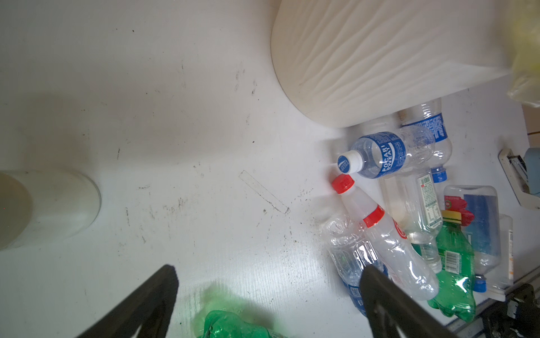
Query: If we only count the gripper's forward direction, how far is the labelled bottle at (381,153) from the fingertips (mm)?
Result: Along the tool axis, the labelled bottle at (381,153) sits beyond the tool tip by 179 millimetres.
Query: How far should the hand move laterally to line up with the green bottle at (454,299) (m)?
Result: Measured left/right from the fingertips, the green bottle at (454,299) sits 0.299 metres right.
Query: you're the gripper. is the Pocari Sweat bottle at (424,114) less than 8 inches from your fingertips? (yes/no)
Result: no
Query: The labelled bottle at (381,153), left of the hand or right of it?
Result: For alignment with the labelled bottle at (381,153), the direction of travel is right.
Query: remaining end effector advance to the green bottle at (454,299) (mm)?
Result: The fingertips would come level with the green bottle at (454,299) after a forward move of 118 millimetres.
